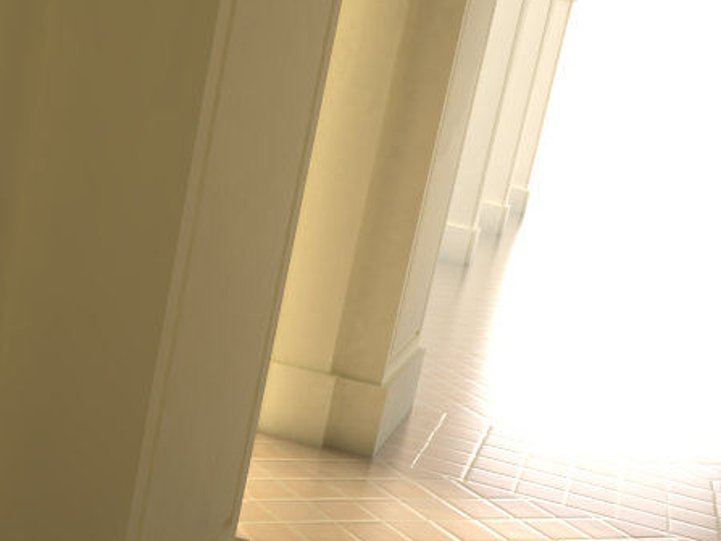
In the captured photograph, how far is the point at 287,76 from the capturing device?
4.49m

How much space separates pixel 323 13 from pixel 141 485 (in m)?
1.74

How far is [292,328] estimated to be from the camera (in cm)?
828

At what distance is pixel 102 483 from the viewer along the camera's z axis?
3855mm

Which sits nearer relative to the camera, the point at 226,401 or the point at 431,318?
the point at 226,401

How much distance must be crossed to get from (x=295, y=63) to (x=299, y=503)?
3233 mm

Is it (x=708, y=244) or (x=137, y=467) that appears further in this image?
(x=708, y=244)

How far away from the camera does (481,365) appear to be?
11589 millimetres

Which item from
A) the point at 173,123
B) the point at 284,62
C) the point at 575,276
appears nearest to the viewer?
the point at 173,123

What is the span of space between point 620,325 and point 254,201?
36.5ft

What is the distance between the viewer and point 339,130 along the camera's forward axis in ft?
26.6

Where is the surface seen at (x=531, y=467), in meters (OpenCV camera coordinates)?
(1.06, 1.23, 8.84)

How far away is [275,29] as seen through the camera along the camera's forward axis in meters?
4.22

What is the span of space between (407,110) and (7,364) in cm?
456

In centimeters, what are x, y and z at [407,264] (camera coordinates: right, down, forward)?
(26, -3, 821)

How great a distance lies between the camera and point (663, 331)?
50.1 feet

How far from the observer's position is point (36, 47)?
12.1ft

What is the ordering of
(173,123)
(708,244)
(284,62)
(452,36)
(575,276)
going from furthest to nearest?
(708,244) > (575,276) > (452,36) > (284,62) > (173,123)

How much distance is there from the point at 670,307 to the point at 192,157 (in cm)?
1412

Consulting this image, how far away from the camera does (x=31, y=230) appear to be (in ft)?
12.5

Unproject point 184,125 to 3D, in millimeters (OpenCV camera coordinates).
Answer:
(-457, -372, 3693)

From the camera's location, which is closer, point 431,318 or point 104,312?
point 104,312

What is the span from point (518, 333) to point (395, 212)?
5.44 meters
